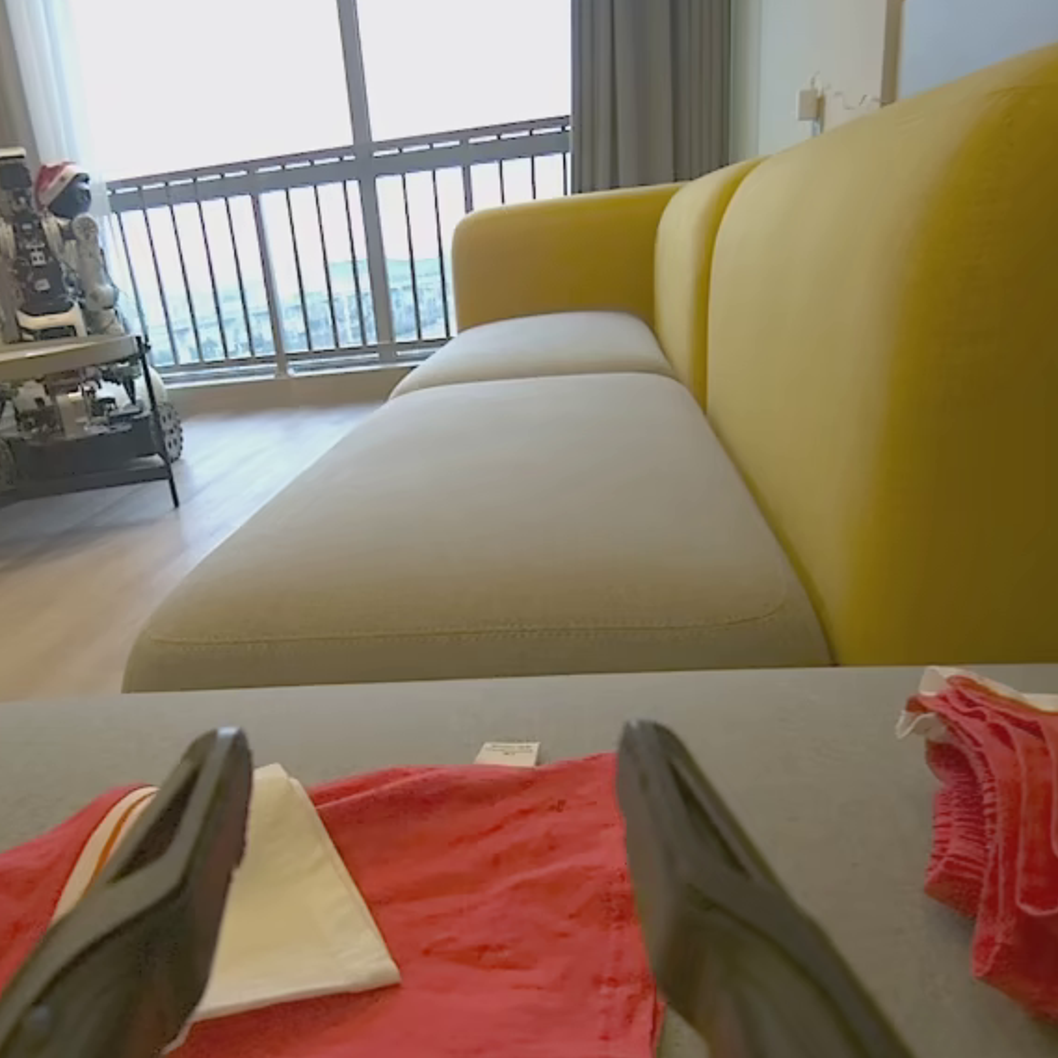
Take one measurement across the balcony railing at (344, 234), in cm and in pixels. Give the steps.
True size ~ 82.2 cm
Opposite edges: (333, 150), (363, 361)
Size in the image = sqrt((363 - 333)**2 + (361 - 150)**2) = 213 px
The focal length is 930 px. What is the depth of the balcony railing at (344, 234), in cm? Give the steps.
Distance from the camera = focal length * true size / size in the image = 930 * 82.2 / 213 = 358.9 cm
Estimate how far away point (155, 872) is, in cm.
8.7
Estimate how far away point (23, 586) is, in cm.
206.1
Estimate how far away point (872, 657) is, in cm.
64.4
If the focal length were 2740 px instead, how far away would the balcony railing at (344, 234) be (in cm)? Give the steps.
Distance from the camera = focal length * true size / size in the image = 2740 * 82.2 / 213 = 1057.4 cm
